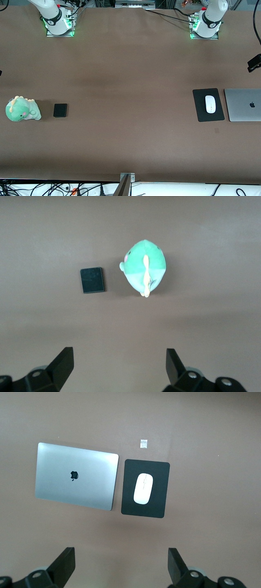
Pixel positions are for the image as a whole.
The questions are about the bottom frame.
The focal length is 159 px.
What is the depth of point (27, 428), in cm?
58.1
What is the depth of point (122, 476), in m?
0.583
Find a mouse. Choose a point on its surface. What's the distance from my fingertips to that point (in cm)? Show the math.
Where the fingertips would meet: at (121, 551), depth ≈ 16.4 cm
Mouse: at (143, 488), depth ≈ 58.4 cm
Ahead = object depth − fingertip depth = 58.4 − 16.4 = 42.0 cm
Right of the fingertips ≈ 5.3 cm
Down from the fingertips ≈ -7.3 cm
Straight-line distance = √(ahead² + right² + down²) = √(42.0² + 5.3² + (-7.3)²) = 43.0 cm
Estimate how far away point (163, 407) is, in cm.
53.9
